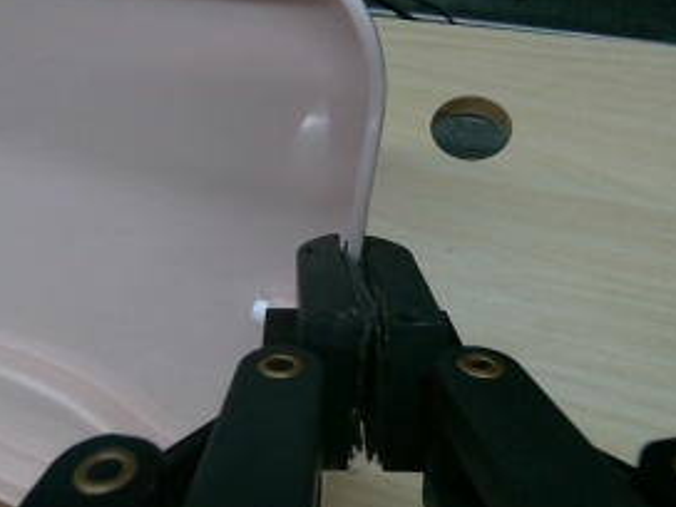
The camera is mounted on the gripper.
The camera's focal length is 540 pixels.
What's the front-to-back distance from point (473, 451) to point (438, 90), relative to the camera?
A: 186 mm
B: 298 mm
B: 298 mm
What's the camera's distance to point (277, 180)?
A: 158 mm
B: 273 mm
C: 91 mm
A: 158 mm
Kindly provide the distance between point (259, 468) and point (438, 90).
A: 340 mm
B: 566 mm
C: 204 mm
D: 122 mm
A: 340 mm
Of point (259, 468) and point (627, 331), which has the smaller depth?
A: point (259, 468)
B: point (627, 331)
A: point (259, 468)
